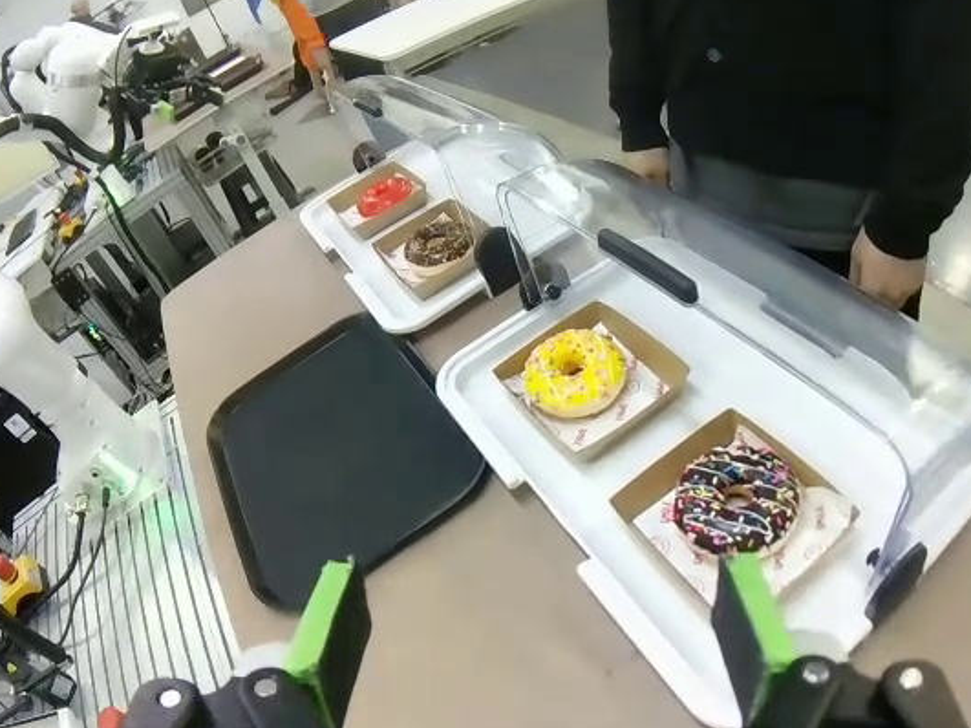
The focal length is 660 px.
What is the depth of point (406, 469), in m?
0.62
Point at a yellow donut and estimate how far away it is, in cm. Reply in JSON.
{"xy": [576, 372], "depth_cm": 60.3}
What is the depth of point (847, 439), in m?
0.49
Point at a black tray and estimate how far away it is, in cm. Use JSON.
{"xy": [341, 456], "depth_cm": 65.5}
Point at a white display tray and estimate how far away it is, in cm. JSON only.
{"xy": [662, 619], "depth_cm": 43.4}
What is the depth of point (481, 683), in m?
0.45
